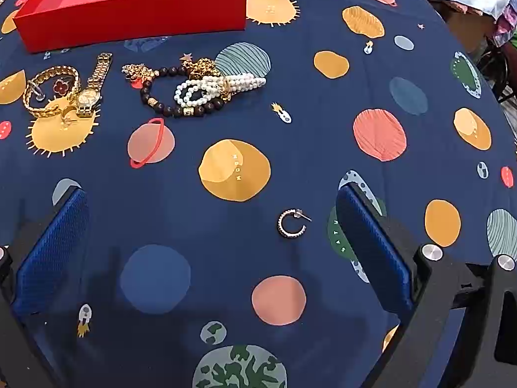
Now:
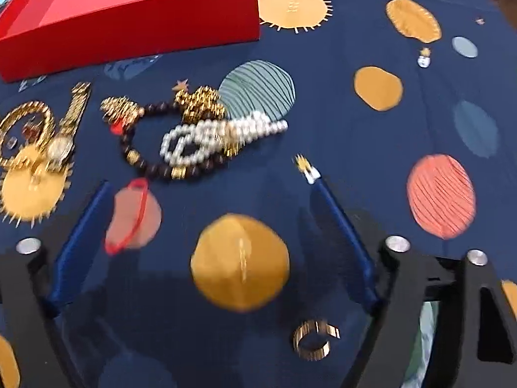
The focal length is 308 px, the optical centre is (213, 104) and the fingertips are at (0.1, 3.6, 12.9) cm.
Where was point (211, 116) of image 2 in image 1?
[211, 75]
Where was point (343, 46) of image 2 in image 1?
[308, 37]
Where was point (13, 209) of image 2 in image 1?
[43, 145]
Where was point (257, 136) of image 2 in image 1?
[245, 85]
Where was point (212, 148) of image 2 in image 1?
[213, 94]
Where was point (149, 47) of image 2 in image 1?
[157, 31]
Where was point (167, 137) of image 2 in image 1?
[179, 87]
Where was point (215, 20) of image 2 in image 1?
[213, 11]
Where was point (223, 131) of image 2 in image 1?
[221, 82]
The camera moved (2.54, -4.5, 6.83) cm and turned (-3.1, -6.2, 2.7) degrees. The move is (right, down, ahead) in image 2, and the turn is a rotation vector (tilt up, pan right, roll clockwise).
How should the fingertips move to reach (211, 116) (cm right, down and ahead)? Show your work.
Same point in image 1: (211, 75)
Lens distortion: small
Without the rotation = (211, 75) rotated by (3.1, 6.2, -2.7) degrees = (243, 57)
Disparity in y = 57 - 116 = -59 px
Pixels from centre = 57 - 104 = -47 px
Depth = (focal length · move down - pixels from centre · move ahead) / disparity = (308 · (-4.5) - (-47) · 6.83) / (-59) = (-1386 - (-321.01)) / (-59) = -1064.99 / (-59) = 18.1 cm
Right of the camera = (x - centre x) · depth / focal length = (211 - 213) · 18.1 / 308 = -0.1 cm
Down from the camera = (y - centre y) · depth / focal length = (116 - 104) · 18.1 / 308 = 0.7 cm
Offset = (right, down, depth) - fingertips = (-0.1, 0.7, 18.1) - (0.1, 3.6, 12.9) = (-0.2, -2.9, 5.2) cm
Would closing now pinch that exact spot? no
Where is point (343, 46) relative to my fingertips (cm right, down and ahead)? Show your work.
Same point in image 1: (308, 37)
Lens distortion: large, but it has little effect on this depth
Without the rotation = (308, 37) rotated by (3.1, 6.2, -2.7) degrees = (344, 11)
Disparity in y = 11 - 46 = -35 px
Pixels from centre = 11 - 104 = -93 px
Depth = (focal length · move down - pixels from centre · move ahead) / disparity = (308 · (-4.5) - (-93) · 6.83) / (-35) = (-1386 - (-635.19)) / (-35) = -750.81 / (-35) = 21.5 cm
Right of the camera ≈ 9.9 cm
Down from the camera ≈ -4.4 cm
Offset = (right, down, depth) - fingertips = (9.9, -4.4, 21.5) - (0.1, 3.6, 12.9) = (9.8, -8.0, 8.6) cm
Would closing now pinch that exact spot? no
